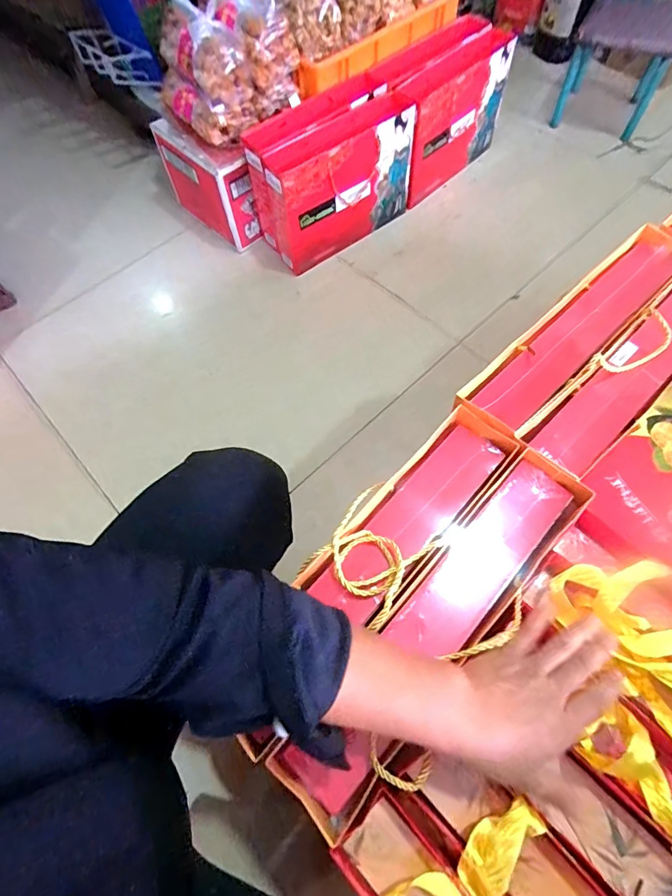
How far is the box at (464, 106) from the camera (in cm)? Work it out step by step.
Edges: (515, 35), (407, 208)
Physical span ≈ 53.1 cm
Span in the image = √((515 − 407)² + (208 − 35)²) = 204 px
Focal length ≈ 460 px
Depth = focal length × physical span ÷ span in the image = 460 × 53.1 ÷ 204 = 119.7 cm
